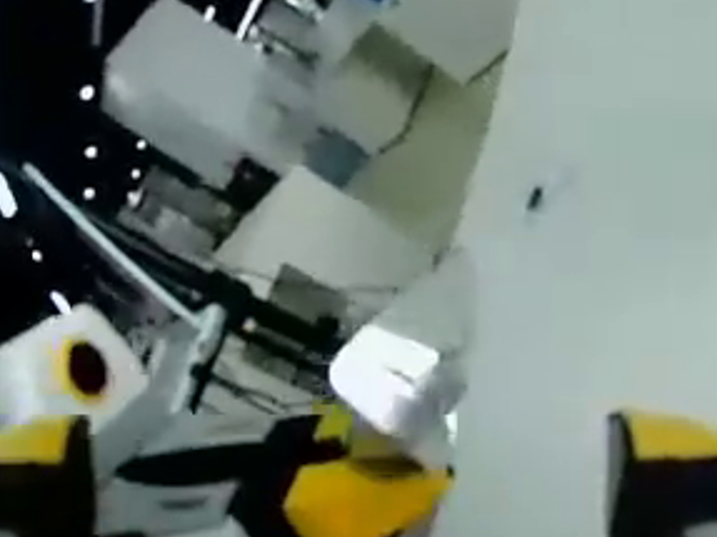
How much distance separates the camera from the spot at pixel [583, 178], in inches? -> 15.8 in.
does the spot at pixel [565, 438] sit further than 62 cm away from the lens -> No.
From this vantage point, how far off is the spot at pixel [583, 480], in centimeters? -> 25.9 cm.
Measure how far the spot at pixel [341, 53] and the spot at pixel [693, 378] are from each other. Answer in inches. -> 126.7 in.
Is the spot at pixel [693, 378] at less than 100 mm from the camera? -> No.
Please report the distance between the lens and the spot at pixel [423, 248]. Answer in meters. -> 2.213 m.
